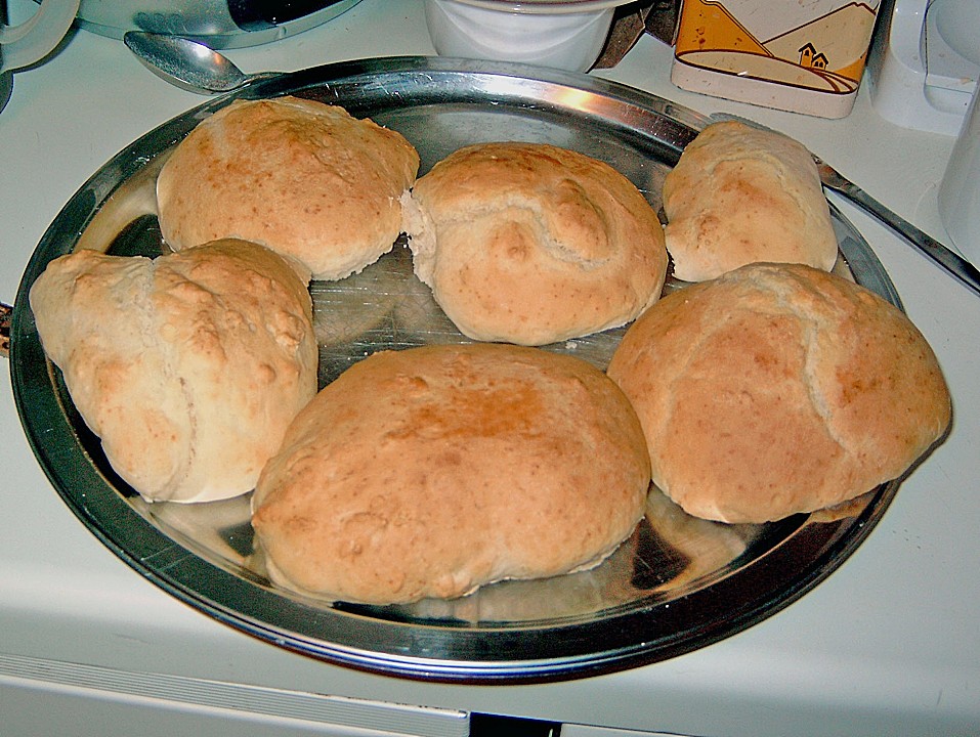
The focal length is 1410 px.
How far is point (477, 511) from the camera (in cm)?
49.1
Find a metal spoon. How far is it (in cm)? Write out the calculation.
Location: (188, 63)
Edge pixels: (123, 41), (272, 76)
Apparent size = √((272 - 123)² + (76 - 41)²) = 153 px
Actual size ≈ 7.5 cm
Depth = focal length × actual size / apparent size = 1410 × 7.5 / 153 = 69.1 cm
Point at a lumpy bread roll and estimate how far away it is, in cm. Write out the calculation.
Location: (452, 476)
Edge pixels: (252, 519), (642, 436)
Apparent size = √((642 - 252)² + (519 - 436)²) = 399 px
Actual size ≈ 14.1 cm
Depth = focal length × actual size / apparent size = 1410 × 14.1 / 399 = 49.8 cm
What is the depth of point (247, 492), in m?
0.52
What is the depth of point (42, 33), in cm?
64.2
